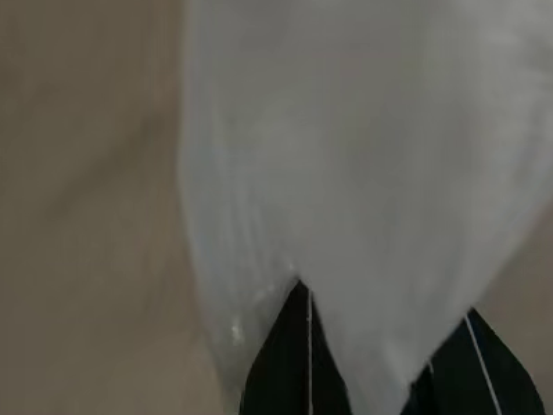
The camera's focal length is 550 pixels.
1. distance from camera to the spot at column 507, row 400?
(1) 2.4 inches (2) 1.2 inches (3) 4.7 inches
(1) 2.4 inches
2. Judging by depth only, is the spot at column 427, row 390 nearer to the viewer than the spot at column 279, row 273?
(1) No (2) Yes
(2) Yes
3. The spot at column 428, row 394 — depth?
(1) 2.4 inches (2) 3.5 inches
(1) 2.4 inches
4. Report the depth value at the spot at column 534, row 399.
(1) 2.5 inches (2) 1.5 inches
(1) 2.5 inches
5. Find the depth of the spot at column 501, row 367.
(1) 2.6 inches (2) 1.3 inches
(1) 2.6 inches
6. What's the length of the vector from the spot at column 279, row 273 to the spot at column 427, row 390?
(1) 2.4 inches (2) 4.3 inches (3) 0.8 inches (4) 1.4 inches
(4) 1.4 inches
